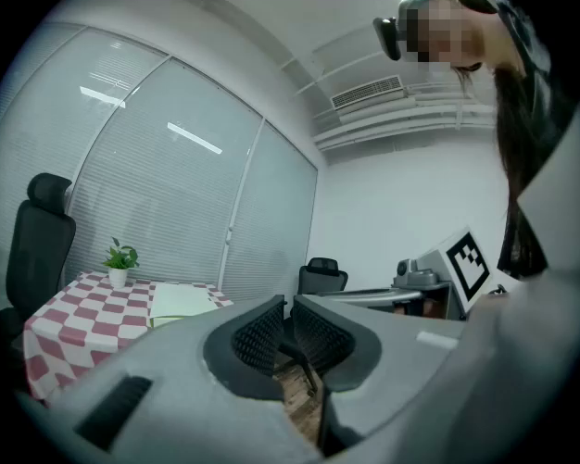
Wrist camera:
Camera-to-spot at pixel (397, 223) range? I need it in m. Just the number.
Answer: 1.42
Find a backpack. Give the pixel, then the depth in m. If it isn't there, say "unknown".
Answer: unknown
